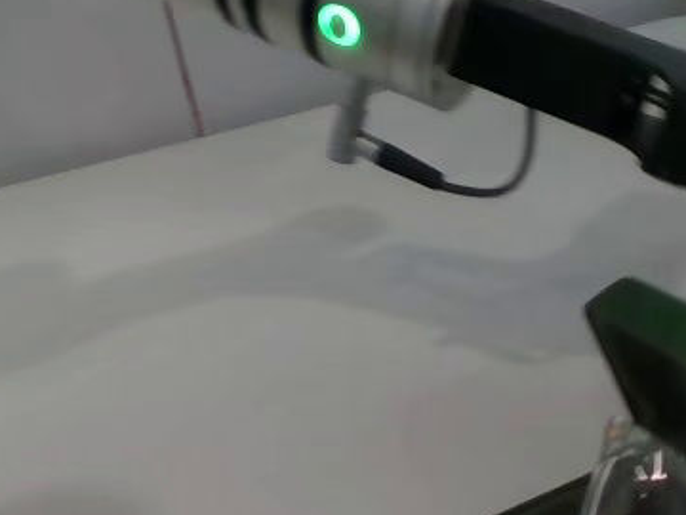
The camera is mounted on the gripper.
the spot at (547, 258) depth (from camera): 51 centimeters
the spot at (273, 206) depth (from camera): 61 centimeters
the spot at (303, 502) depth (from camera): 39 centimeters
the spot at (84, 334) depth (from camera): 52 centimeters
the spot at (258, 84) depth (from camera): 75 centimeters
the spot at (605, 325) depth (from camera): 32 centimeters
